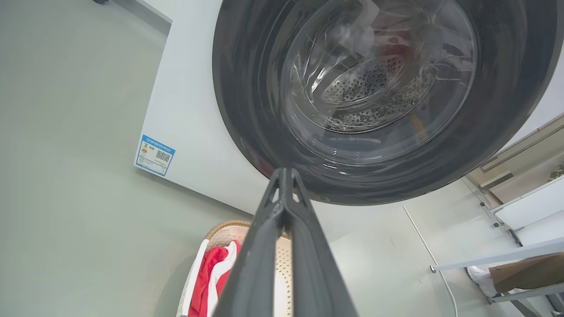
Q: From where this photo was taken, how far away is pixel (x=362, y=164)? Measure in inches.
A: 17.5 in.
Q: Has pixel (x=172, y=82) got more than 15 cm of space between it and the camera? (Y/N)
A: Y.
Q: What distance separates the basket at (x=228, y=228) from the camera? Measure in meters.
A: 0.442 m.
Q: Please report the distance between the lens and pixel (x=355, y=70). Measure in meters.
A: 0.363 m.
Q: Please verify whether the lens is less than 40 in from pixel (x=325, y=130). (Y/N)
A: Y.
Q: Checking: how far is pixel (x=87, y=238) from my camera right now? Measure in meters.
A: 0.394 m.
